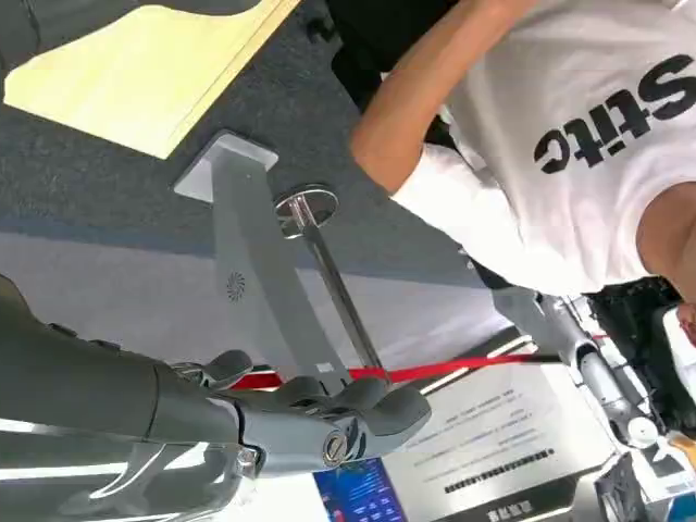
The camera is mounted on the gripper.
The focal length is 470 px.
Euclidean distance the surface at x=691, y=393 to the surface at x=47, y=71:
1.92 m.
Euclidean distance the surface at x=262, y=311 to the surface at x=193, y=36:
1.05 m.
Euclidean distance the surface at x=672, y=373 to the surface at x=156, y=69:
1.84 m.
